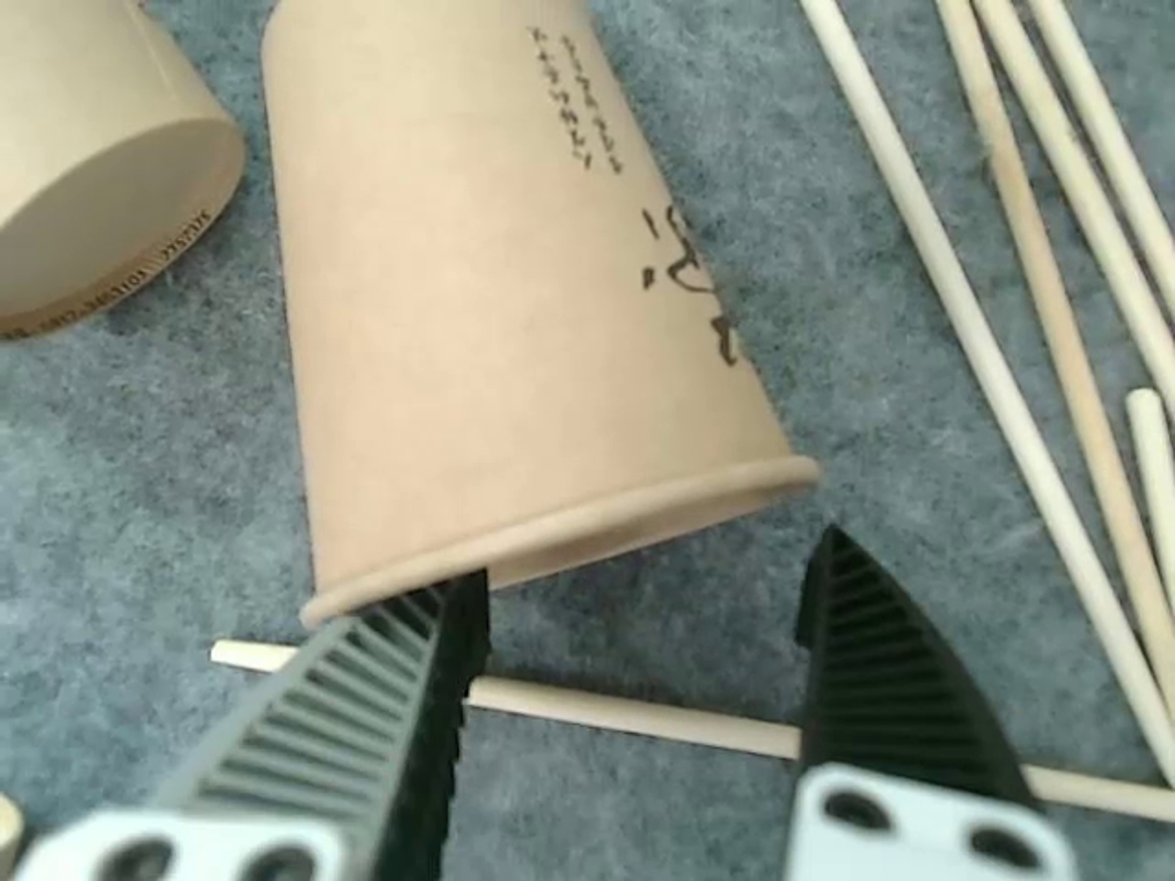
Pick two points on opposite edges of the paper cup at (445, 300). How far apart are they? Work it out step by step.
Real size ≈ 6.0 cm
Endpoints: (289, 312), (711, 282)
Size in the image = √((711 − 289)² + (312 − 282)²) = 423 px
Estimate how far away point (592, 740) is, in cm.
16.3
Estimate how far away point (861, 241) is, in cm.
17.1
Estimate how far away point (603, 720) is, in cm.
16.0
